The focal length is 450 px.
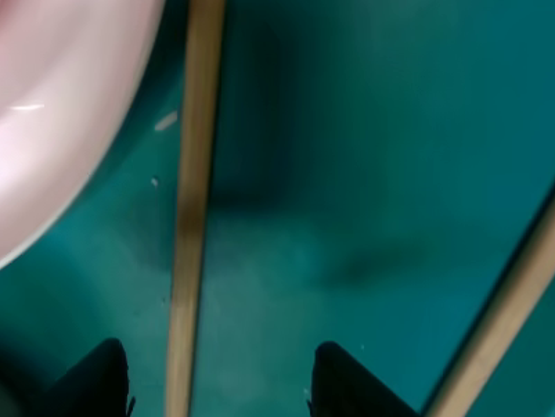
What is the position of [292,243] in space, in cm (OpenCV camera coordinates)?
(0.3, 0.8, 11.2)

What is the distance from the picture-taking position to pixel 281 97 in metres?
0.100

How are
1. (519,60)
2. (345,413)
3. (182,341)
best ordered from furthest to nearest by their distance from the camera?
(182,341), (519,60), (345,413)

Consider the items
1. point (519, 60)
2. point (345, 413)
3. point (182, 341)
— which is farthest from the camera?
point (182, 341)

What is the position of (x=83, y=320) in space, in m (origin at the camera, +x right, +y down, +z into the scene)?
(-0.054, 0.031, 0.120)

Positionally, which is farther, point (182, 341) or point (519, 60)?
point (182, 341)

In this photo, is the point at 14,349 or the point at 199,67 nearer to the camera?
the point at 199,67

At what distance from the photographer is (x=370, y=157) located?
10.5cm

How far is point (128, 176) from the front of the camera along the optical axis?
0.105 meters

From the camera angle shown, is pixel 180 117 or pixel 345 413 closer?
pixel 345 413

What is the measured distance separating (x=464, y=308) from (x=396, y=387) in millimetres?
29

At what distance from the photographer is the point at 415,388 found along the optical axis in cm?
12.9

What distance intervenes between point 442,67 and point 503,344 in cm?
7.2

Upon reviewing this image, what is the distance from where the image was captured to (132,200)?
10.7 centimetres

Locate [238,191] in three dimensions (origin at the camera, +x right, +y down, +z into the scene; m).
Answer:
(-0.010, -0.004, 0.107)

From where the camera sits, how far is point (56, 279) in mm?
115

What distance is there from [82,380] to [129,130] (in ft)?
0.181

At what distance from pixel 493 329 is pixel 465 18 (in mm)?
75

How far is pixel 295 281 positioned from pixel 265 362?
0.088 ft

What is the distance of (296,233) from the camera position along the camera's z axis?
0.111 m

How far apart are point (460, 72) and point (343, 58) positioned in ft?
0.080

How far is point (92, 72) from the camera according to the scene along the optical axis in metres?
0.087

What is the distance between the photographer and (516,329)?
120 millimetres
